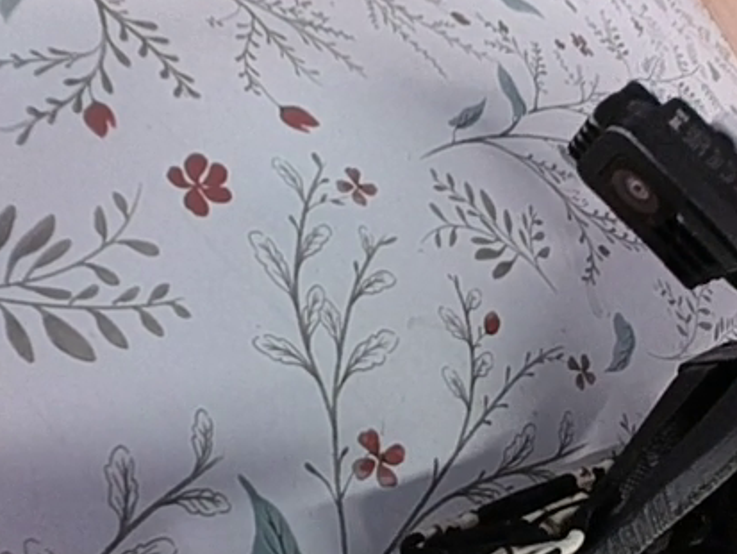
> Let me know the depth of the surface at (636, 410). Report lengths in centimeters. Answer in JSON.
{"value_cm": 19.5}
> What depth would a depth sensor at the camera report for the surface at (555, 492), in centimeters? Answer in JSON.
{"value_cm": 15.0}
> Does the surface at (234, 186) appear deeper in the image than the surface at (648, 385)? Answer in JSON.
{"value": false}
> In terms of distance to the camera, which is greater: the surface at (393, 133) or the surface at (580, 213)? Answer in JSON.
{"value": "surface at (580, 213)"}
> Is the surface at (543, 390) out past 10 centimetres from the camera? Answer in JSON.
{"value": true}
